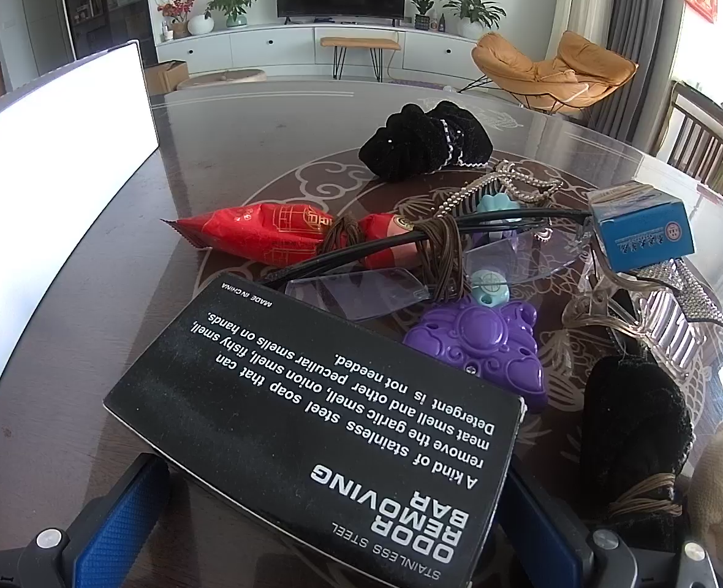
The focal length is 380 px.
> Compared with the point at x=168, y=135, is the point at x=314, y=482 farther from the camera?
No.
> the depth at the point at x=335, y=156, in centimetres? Roughly is fine.
Along the camera's viewing axis, the point at x=335, y=156 is 23cm out.
> Not the pixel distance, the real one: how far is the point at x=459, y=357 from the point at x=497, y=396, in centimetres? Roughly is fine.
The distance of the point at x=459, y=357 from the point at x=497, y=396 is about 3cm.
> Measure the straight-line distance from the point at x=168, y=135 to the point at x=581, y=337. In centimetres, please. Roughly is fine.
The real-world distance between the point at x=168, y=135 and the point at x=581, y=337 is approximately 33cm.
> how far away is the point at x=121, y=308 from the camera in this shot
In centimetres, please. Roughly is fine.
Along the camera's viewing axis, the point at x=121, y=308 is 14cm out.
> For my depth test, please say which of the point at x=459, y=357 and the point at x=497, y=396 is the farther object.
Checking the point at x=459, y=357 against the point at x=497, y=396, the farther from the camera turns out to be the point at x=459, y=357.
